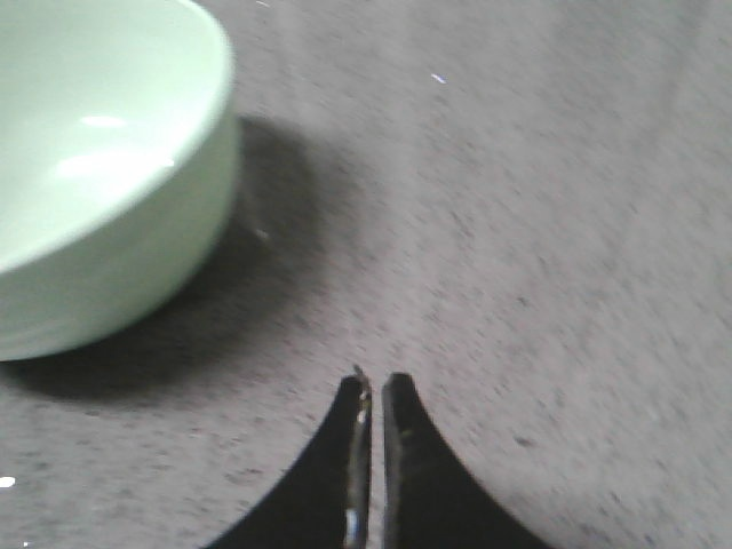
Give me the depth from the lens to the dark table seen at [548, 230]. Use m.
Depth: 0.282 m.
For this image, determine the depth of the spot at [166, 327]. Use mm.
260 mm.
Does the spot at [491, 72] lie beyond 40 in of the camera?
Nope.
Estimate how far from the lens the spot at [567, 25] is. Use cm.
Around 40.8 cm.
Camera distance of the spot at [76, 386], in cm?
About 24.3 cm from the camera.
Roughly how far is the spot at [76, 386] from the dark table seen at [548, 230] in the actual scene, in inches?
Around 9.1 in.
